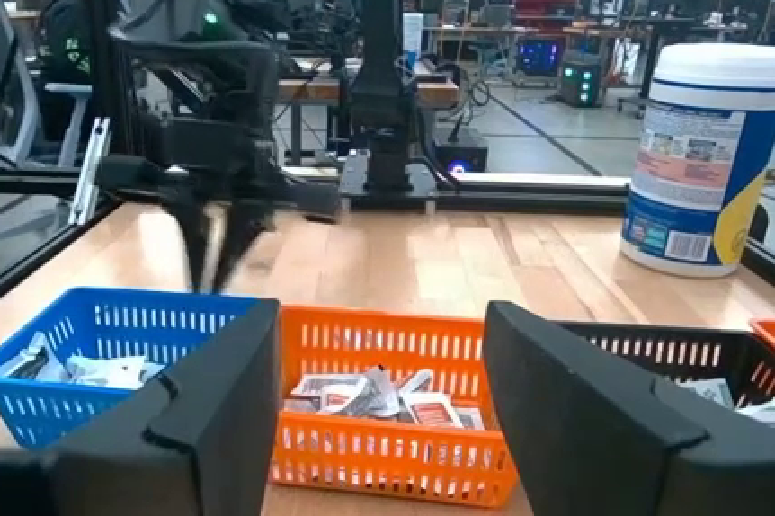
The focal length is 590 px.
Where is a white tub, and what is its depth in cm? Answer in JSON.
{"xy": [711, 155], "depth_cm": 50.6}
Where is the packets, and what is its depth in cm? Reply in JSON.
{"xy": [362, 396], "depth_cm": 33.4}
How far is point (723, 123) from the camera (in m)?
0.492
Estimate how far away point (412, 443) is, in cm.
29.8
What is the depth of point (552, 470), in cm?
8.0
